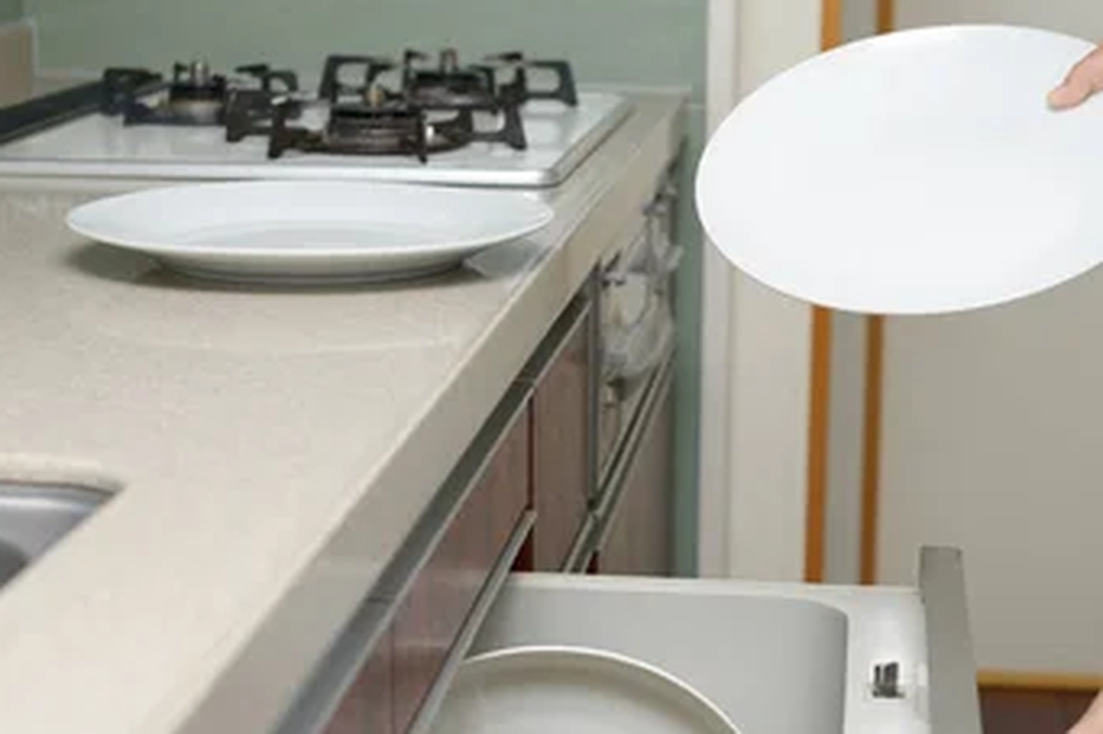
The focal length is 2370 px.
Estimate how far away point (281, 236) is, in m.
1.533
